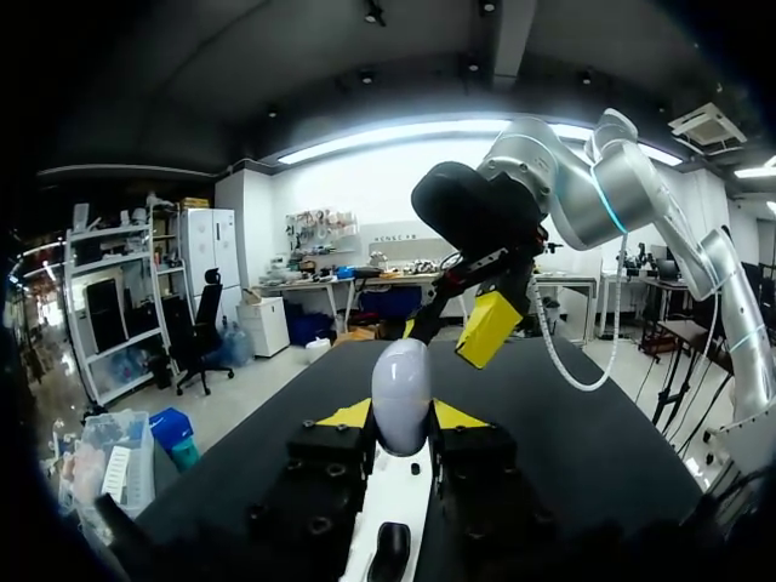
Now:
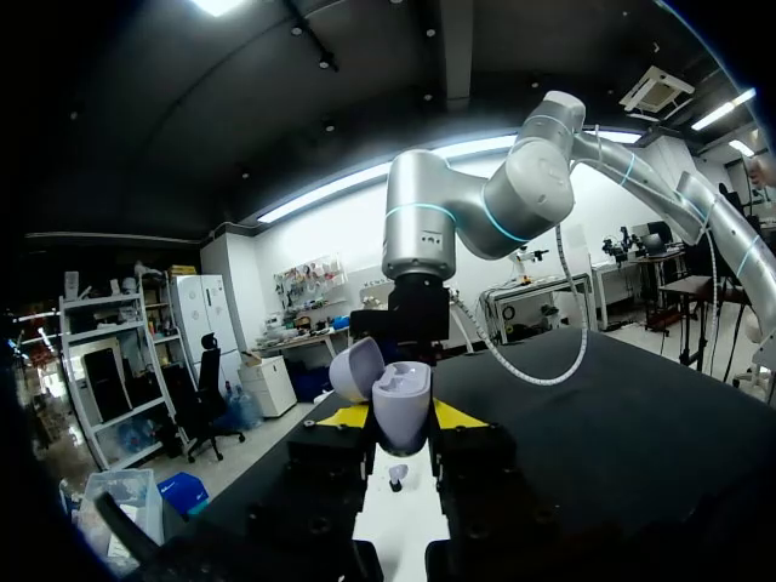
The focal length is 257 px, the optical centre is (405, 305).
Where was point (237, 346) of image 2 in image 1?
[239, 282]
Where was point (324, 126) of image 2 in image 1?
[361, 77]
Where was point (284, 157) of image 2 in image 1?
[315, 101]
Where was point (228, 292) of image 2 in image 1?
[238, 228]
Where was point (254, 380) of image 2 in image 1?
[251, 318]
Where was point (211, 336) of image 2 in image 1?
[215, 271]
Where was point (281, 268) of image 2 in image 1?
[295, 210]
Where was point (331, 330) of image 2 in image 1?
[334, 279]
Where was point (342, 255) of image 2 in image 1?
[359, 206]
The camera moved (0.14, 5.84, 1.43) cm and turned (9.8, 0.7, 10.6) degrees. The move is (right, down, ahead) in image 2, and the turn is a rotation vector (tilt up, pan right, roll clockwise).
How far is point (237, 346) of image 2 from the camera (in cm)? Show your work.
Match in image 1: (239, 282)
Lens distortion: too large to triangulate
Depth ≈ 292.5 cm
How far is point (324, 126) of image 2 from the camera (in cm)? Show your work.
Match in image 1: (361, 77)
Lens distortion: too large to triangulate
Depth ≈ 246.0 cm
